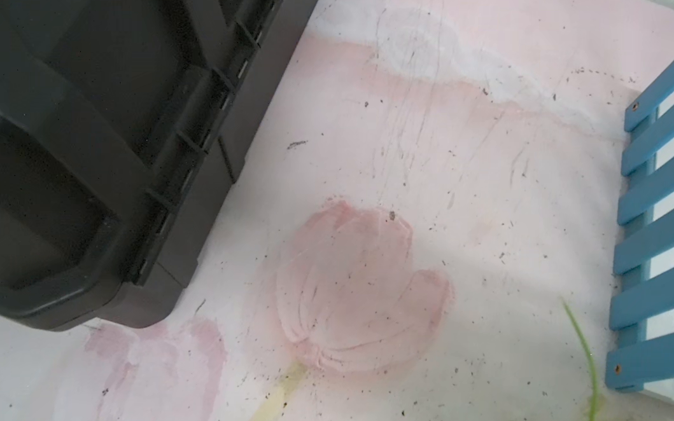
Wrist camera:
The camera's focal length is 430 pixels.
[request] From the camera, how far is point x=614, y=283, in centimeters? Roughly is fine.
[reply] 27 cm
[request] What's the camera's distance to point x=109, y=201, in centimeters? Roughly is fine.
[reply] 15 cm
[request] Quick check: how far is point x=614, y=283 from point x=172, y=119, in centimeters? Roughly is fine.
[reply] 28 cm
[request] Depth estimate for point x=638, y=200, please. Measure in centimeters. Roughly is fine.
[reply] 27 cm
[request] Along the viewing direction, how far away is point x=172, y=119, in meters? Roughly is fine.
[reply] 0.18 m
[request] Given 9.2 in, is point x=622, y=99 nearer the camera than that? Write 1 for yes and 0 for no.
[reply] 0
